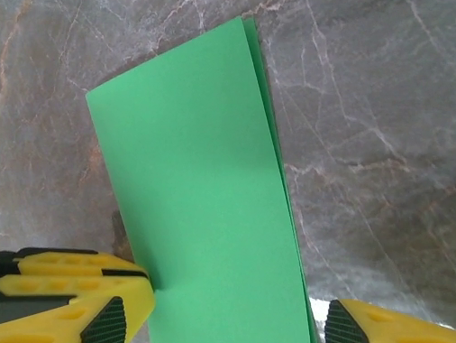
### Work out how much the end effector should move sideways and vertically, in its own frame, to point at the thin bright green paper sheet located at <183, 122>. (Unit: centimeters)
You'd move 1.6 centimeters left and 3.3 centimeters up.

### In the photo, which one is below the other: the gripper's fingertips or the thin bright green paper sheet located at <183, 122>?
In the photo, the gripper's fingertips are below the thin bright green paper sheet located at <183, 122>.

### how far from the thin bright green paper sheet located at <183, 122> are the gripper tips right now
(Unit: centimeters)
7.4 centimeters, roughly.

